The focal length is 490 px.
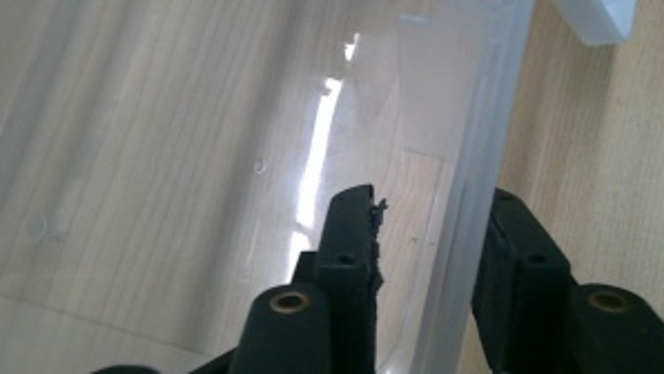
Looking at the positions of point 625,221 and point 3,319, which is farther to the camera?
point 3,319

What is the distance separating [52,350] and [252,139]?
0.11 meters

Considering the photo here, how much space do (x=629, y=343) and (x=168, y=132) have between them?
0.18 metres

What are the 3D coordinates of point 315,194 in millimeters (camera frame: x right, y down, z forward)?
(-6, 3, 187)

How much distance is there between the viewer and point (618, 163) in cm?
17.1

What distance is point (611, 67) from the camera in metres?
0.18

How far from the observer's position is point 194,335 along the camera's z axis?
183 mm

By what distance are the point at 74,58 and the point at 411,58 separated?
5.58 inches

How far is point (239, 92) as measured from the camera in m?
0.20

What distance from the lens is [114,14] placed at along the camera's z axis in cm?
21.6

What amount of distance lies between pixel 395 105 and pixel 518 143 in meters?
0.05

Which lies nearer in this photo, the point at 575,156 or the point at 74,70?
the point at 575,156

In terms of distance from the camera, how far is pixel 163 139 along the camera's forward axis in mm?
201

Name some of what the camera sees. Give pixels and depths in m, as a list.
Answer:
- box wall [469, 221]: 0.086 m

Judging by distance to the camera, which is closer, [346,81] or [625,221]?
[625,221]

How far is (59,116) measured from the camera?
0.688 ft

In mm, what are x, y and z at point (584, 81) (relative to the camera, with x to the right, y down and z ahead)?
(97, -41, 179)

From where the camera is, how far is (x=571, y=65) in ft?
0.59
